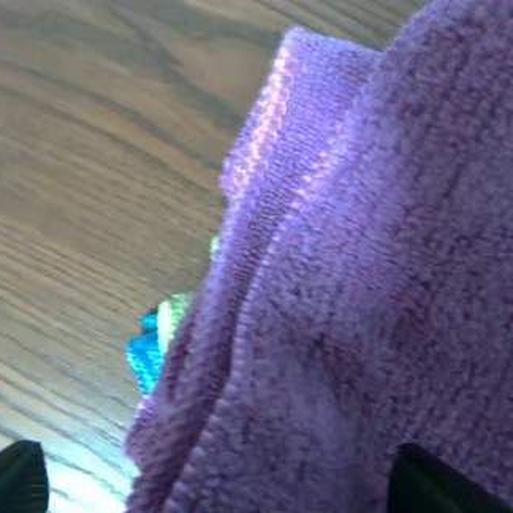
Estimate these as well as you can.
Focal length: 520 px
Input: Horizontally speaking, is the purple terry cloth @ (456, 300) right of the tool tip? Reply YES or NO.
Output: YES
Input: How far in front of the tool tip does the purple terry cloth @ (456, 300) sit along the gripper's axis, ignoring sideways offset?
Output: Looks like 18 millimetres.
